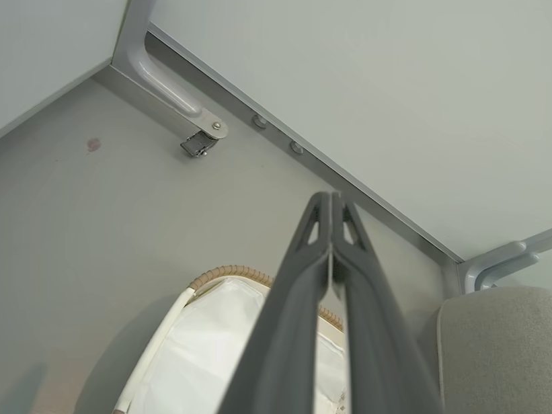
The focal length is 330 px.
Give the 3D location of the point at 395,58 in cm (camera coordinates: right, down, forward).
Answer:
(20.0, -25.2, 51.4)

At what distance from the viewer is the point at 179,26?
59.1 centimetres

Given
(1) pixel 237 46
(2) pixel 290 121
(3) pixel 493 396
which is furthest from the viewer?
(2) pixel 290 121

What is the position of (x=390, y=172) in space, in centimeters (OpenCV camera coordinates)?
(25.3, -7.7, 69.3)

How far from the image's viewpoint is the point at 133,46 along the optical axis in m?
0.50

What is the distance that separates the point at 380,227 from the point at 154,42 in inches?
26.30

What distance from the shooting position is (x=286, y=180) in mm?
730

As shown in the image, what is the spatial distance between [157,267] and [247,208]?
0.640ft

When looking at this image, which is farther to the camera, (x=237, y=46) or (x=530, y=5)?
(x=237, y=46)

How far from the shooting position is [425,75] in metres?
0.52

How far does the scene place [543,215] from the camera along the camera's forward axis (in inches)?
25.91

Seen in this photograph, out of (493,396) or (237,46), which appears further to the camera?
(237,46)

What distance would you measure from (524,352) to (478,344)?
0.244 feet

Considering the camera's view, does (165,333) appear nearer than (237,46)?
Yes

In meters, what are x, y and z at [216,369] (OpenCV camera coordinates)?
(-0.072, 0.205, 0.436)

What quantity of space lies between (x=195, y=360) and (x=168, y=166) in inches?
12.62

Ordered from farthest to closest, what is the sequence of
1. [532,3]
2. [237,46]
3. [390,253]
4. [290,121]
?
[390,253] → [290,121] → [237,46] → [532,3]

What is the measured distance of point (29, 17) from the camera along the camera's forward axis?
12.13 inches

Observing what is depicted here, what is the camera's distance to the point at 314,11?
50.0cm

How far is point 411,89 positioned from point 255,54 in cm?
29.0

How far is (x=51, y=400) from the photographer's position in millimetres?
388

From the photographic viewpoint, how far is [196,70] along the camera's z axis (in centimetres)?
72.3

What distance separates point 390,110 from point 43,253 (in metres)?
0.58
